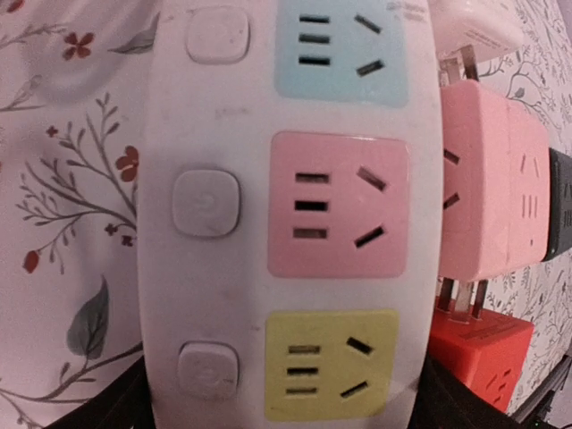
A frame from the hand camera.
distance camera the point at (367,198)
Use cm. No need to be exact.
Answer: 7cm
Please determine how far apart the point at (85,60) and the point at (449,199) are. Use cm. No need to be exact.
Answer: 12cm
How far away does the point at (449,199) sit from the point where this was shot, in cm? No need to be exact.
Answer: 8cm
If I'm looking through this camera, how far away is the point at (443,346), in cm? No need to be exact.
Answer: 8cm
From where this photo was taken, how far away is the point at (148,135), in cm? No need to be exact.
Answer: 6cm
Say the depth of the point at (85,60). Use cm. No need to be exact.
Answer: 8cm
